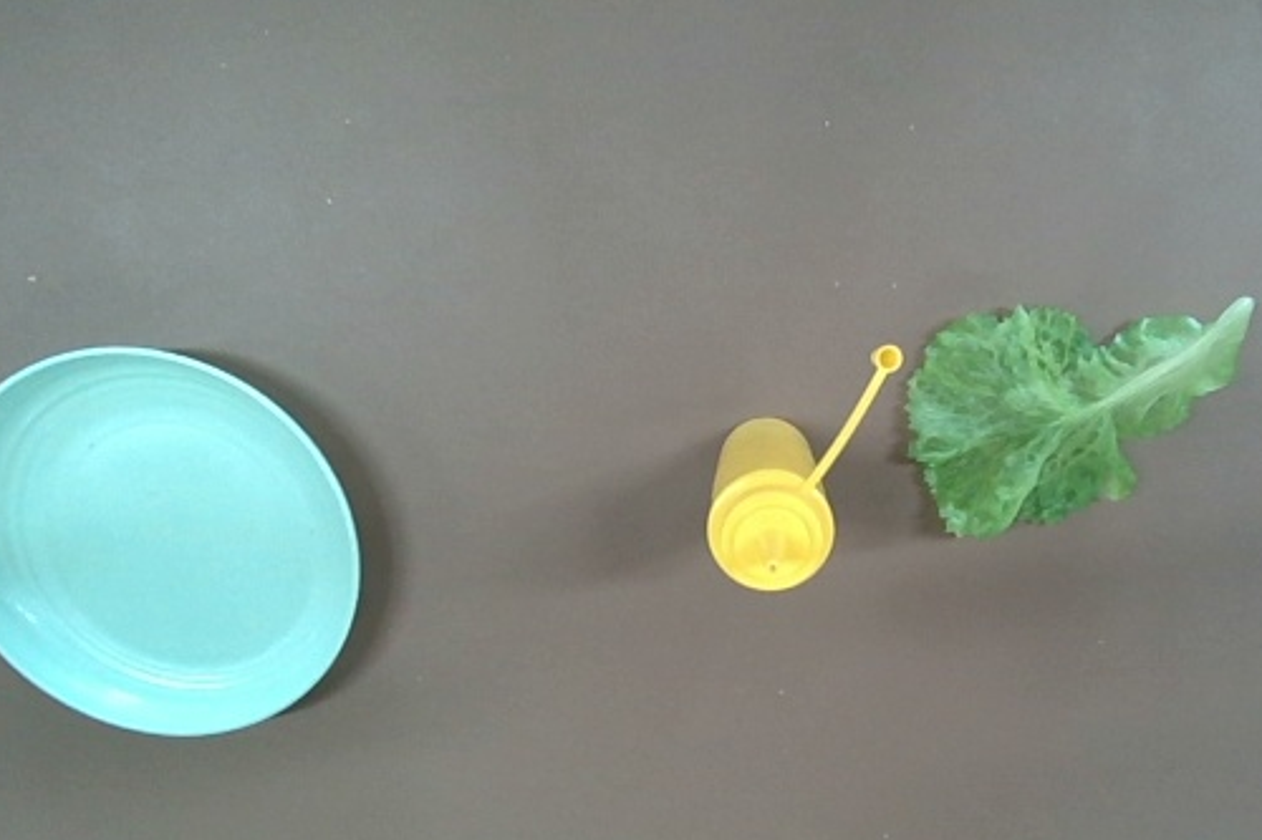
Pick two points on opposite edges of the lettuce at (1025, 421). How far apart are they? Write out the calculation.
True size ≈ 13.7 cm
Edge pixels: (911, 426), (1188, 414)
Size in the image = √((1188 - 911)² + (426 - 414)²) = 277 px
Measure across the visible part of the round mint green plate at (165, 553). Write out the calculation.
True size ≈ 19.7 cm
Edge pixels: (164, 354), (164, 732)
Size in the image = 732 - 354 = 378 px
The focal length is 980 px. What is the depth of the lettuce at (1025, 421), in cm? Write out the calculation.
Distance = focal length × true size / size in the image = 980 × 13.7 / 277 = 48.5 cm
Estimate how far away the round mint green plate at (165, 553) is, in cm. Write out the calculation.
Distance = focal length × true size / size in the image = 980 × 19.7 / 378 = 51.1 cm
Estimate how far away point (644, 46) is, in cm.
44.7
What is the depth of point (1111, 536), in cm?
52.2
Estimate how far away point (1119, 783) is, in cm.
56.3
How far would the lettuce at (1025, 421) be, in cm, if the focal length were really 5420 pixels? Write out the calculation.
Distance = focal length × true size / size in the image = 5420 × 13.7 / 277 = 268.1 cm
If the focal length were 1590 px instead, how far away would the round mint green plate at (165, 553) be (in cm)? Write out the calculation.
Distance = focal length × true size / size in the image = 1590 × 19.7 / 378 = 82.9 cm
